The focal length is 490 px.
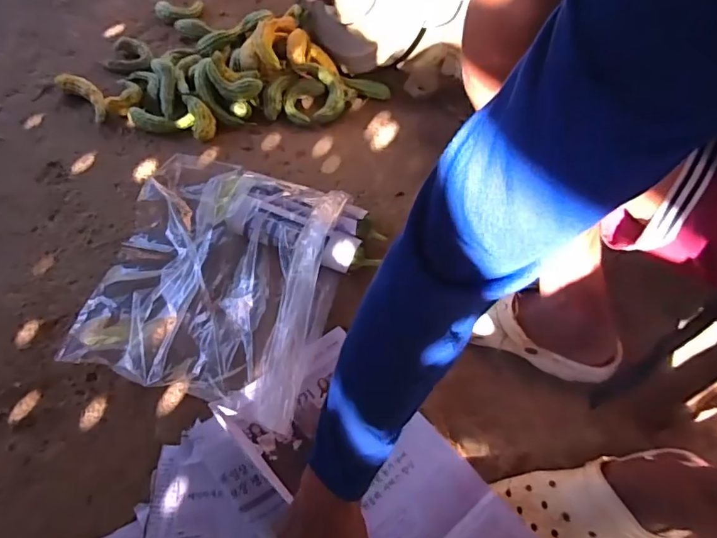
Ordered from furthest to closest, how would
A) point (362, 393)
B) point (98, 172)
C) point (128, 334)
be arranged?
point (98, 172), point (128, 334), point (362, 393)

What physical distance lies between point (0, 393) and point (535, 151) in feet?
2.154

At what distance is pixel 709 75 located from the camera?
0.208m

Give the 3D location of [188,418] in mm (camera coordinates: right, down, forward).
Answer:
(-206, 180, 586)

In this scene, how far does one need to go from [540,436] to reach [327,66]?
701mm

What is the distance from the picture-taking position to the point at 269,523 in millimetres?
520

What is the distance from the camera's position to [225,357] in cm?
62.7

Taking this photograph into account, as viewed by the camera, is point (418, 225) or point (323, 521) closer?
point (418, 225)

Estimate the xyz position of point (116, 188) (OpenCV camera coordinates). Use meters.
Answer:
(-0.384, -0.127, 0.762)

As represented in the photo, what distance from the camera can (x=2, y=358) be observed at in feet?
1.977

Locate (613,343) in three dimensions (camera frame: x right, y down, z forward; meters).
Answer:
(0.317, 0.093, 0.632)

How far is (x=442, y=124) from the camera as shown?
0.891 metres

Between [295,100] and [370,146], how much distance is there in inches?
6.73

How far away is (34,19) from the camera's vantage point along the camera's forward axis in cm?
98.2

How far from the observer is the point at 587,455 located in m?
0.610

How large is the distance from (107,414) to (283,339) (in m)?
0.230

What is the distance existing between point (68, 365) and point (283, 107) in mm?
537

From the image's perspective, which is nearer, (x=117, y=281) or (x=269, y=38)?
(x=117, y=281)

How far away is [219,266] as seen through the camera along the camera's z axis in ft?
2.325

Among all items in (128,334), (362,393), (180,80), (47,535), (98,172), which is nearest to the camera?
(362,393)

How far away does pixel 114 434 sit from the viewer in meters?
0.569

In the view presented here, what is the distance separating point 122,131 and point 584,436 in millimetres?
844

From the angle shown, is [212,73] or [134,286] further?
[212,73]
